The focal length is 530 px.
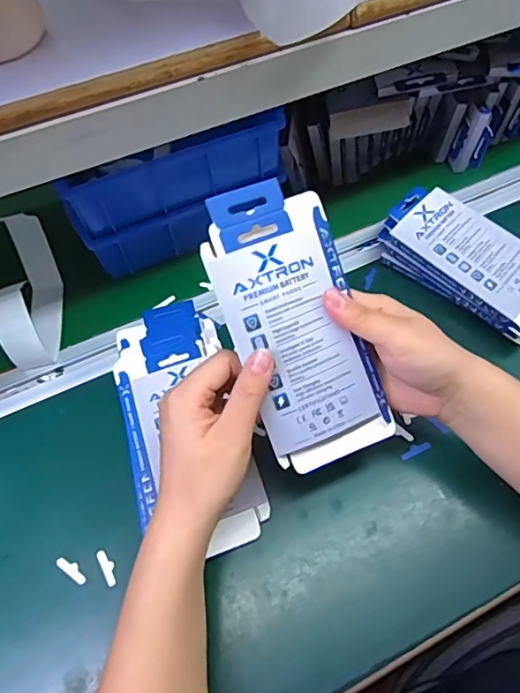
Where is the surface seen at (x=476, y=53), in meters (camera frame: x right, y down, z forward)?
(0.200, -0.271, 0.464)

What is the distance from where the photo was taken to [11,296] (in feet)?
1.51

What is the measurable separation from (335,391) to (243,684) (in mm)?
206

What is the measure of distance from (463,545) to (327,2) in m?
0.39

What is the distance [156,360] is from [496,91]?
43.4 centimetres

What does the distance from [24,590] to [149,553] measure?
138 mm

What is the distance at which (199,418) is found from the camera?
0.33 meters

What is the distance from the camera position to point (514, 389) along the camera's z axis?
34.8cm

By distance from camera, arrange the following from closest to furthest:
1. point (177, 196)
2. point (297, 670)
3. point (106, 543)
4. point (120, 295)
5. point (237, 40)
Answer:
1. point (237, 40)
2. point (297, 670)
3. point (106, 543)
4. point (177, 196)
5. point (120, 295)

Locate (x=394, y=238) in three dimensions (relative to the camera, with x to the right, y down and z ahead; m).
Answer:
(0.125, -0.101, 0.481)

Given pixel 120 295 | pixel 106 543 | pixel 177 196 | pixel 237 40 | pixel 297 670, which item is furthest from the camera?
pixel 120 295

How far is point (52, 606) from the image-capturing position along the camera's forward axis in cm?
39.4

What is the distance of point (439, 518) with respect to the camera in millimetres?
404

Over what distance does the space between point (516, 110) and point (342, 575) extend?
0.49 m

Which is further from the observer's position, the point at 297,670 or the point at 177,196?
the point at 177,196

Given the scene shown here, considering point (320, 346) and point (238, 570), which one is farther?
point (238, 570)

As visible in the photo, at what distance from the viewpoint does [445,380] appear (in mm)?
341

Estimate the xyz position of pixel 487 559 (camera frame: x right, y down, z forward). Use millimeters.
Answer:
(170, 158, 390)

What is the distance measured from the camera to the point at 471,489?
1.349ft

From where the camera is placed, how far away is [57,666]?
0.38 meters

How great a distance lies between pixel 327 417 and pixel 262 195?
15.0cm

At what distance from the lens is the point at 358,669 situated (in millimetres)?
369

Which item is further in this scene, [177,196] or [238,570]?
[177,196]
